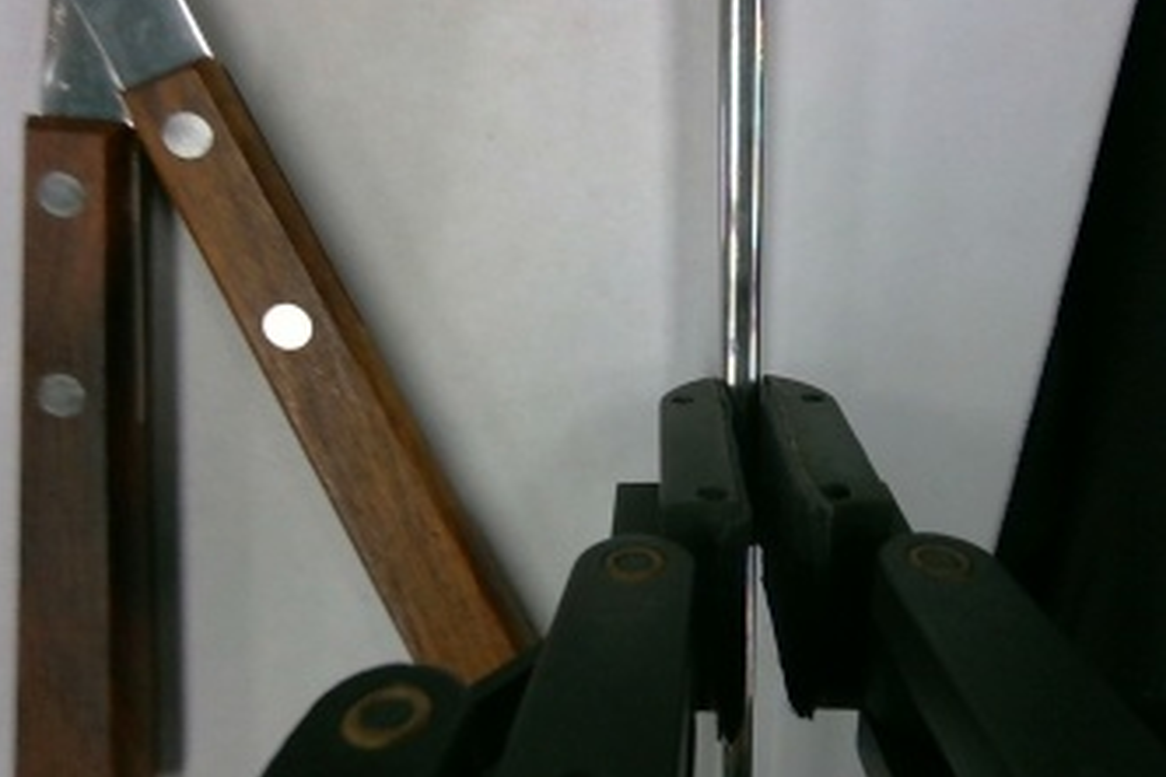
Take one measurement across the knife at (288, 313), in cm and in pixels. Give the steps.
Physical span ~ 1.4 cm
Endpoints: (246, 337), (341, 285)
Span in pixels = sqrt((341 - 246)**2 + (337 - 285)**2) = 108 px
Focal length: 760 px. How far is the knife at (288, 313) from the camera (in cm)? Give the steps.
Depth = focal length * physical span / span in pixels = 760 * 1.4 / 108 = 9.9 cm
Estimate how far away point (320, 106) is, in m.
0.110
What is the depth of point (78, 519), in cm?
10.5
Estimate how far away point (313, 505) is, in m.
0.114
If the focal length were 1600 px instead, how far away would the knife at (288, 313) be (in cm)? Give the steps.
Depth = focal length * physical span / span in pixels = 1600 * 1.4 / 108 = 20.7 cm
